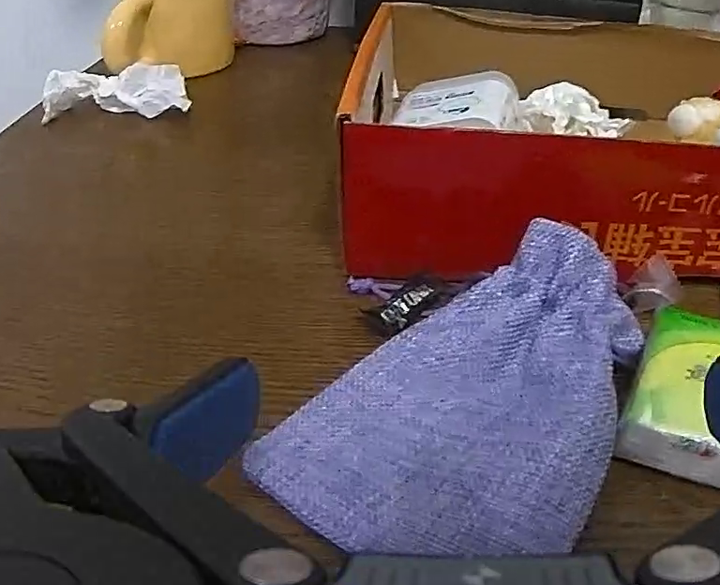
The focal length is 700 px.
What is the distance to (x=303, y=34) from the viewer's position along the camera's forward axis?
0.619 m

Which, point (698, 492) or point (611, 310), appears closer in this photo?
point (698, 492)

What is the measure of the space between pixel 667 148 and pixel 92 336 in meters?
0.240

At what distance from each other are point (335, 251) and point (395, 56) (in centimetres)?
20.3

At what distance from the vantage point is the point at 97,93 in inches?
18.36

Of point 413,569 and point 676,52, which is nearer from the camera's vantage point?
point 413,569

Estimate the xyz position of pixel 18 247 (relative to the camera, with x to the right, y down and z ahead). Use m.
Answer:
(-0.174, -0.017, 0.324)

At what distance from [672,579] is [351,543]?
13.8 centimetres

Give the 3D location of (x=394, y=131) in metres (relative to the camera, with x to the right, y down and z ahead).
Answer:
(0.012, -0.060, 0.257)

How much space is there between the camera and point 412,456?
20.7 cm

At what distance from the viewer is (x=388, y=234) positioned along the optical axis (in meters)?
0.285

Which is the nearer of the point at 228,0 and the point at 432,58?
the point at 432,58

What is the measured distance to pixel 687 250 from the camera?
276 mm

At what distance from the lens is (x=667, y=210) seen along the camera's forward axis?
10.42 inches

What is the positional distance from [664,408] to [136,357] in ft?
0.619

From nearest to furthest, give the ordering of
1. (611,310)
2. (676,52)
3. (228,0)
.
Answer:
1. (611,310)
2. (676,52)
3. (228,0)

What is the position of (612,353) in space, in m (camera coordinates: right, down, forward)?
(0.084, 0.022, 0.224)

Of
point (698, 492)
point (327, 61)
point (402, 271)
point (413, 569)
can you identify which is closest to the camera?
point (413, 569)

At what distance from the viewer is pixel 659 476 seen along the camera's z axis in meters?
0.204

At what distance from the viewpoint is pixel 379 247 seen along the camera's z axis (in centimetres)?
29.0

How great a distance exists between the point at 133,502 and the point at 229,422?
0.055 metres

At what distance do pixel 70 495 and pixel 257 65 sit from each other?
526mm

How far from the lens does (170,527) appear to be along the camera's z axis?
0.073 m
